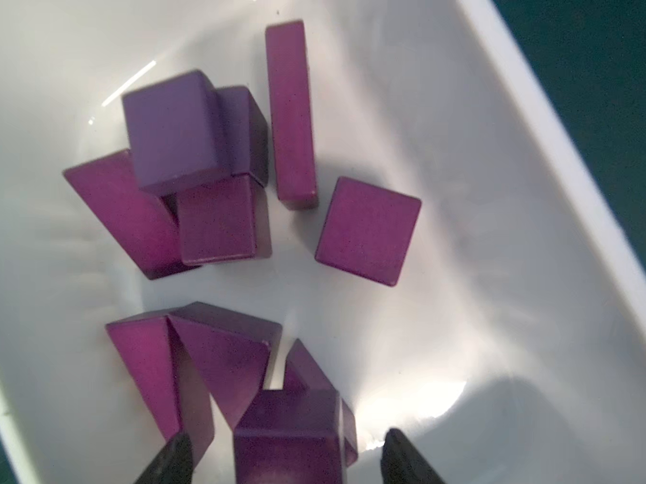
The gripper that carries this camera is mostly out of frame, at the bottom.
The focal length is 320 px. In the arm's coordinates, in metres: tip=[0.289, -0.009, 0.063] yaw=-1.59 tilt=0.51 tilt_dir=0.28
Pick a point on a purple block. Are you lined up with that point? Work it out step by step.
Purple block: at (289, 477)
Where the gripper would land: (282, 453)
Error right in the image ~ 0.003 m
Error up in the image ~ -0.001 m
Image right, in the arm's axes = (cos(yaw), sin(yaw)) = (cos(-1.59), sin(-1.59)) = (-0.019, -1.000)
Image up, in the arm's axes = (-sin(yaw), cos(yaw)) = (1.000, -0.019)
Move = error right * image right + error up * image up = 0.003 * (-0.019, -1.000) + (-0.001) * (1.000, -0.019) = (-0.001, -0.003) m
Target = tip + move = (0.289, -0.009) + (-0.001, -0.003) = (0.288, -0.012) m
Length of the move = sqrt((-0.001)**2 + (-0.003)**2) = 0.003 m
Lined up (within 0.02 m)? 0.003 < 0.02, so yes
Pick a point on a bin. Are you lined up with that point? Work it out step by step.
Bin: at (515, 248)
Where the gripper would land: (282, 453)
Error right in the image ~ 0.068 m
Error up in the image ~ 0.057 m
Image right, in the arm's axes = (cos(yaw), sin(yaw)) = (cos(-1.59), sin(-1.59)) = (-0.019, -1.000)
Image up, in the arm's axes = (-sin(yaw), cos(yaw)) = (1.000, -0.019)
Move = error right * image right + error up * image up = 0.068 * (-0.019, -1.000) + 0.057 * (1.000, -0.019) = (0.056, -0.069) m
Target = tip + move = (0.289, -0.009) + (0.056, -0.069) = (0.345, -0.078) m
Length of the move = sqrt(0.056**2 + (-0.069)**2) = 0.089 m
Lined up (within 0.02 m)? 0.089 >= 0.02, so no
